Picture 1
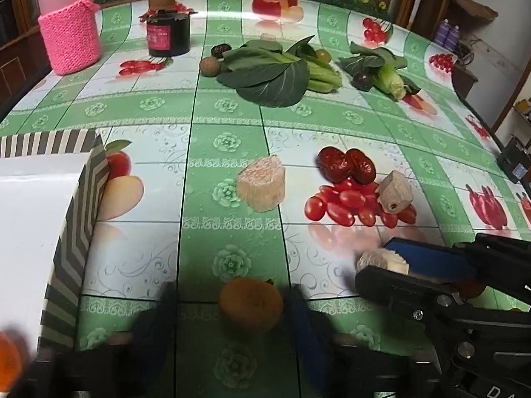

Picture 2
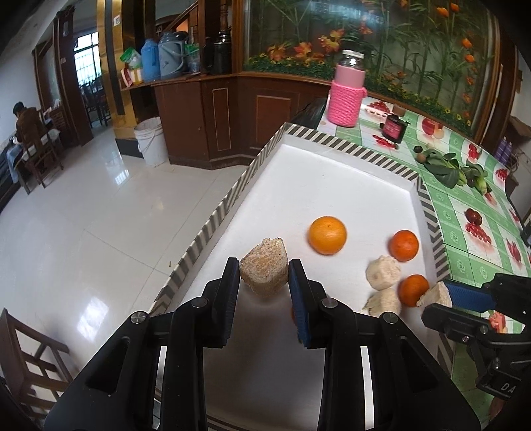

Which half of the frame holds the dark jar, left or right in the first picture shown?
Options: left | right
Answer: left
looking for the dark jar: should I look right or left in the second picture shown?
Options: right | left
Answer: right
